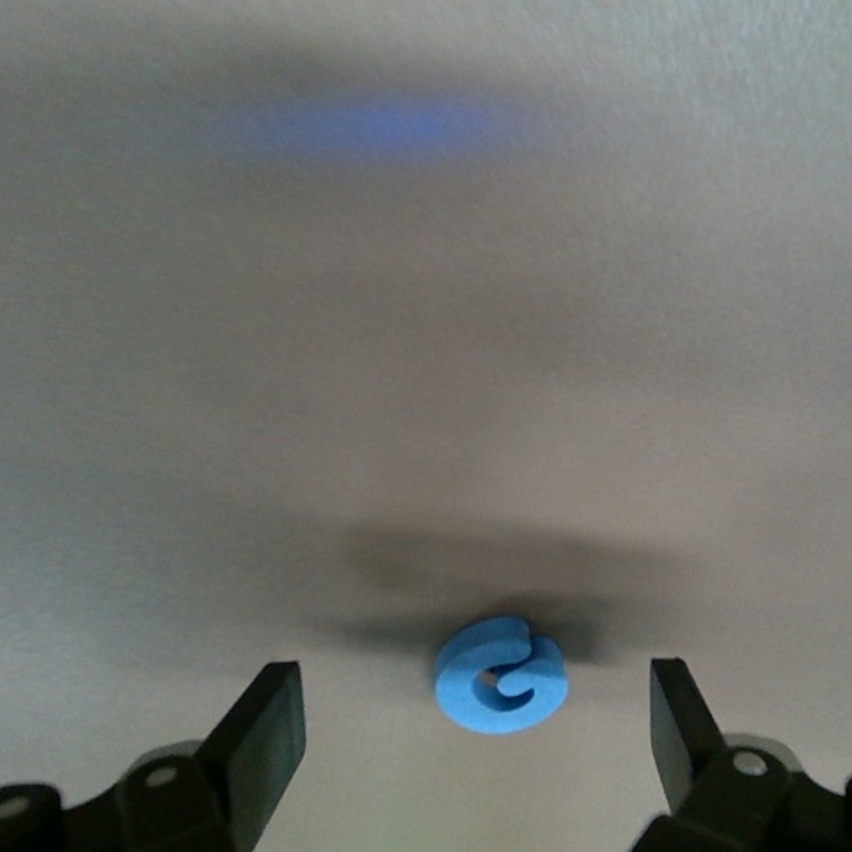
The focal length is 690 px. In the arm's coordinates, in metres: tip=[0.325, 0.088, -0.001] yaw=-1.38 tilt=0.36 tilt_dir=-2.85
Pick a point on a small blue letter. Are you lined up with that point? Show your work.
Small blue letter: at (499, 675)
Going straight down, the gripper lands at: (476, 676)
Gap right in the image ~ 0.006 m
Gap up in the image ~ -0.001 m
Image right, in the arm's axes = (cos(yaw), sin(yaw)) = (cos(-1.38), sin(-1.38)) = (0.190, -0.982)
Image up, in the arm's axes = (-sin(yaw), cos(yaw)) = (0.982, 0.190)
Move = gap right * image right + gap up * image up = 0.006 * (0.190, -0.982) + (-0.001) * (0.982, 0.190) = (0.000, -0.006) m
Target = tip + move = (0.325, 0.088) + (0.000, -0.006) = (0.325, 0.082) m
Length of the move = sqrt(0.000**2 + (-0.006)**2) = 0.006 m
Lined up (within 0.02 m)? 0.006 < 0.02, so yes
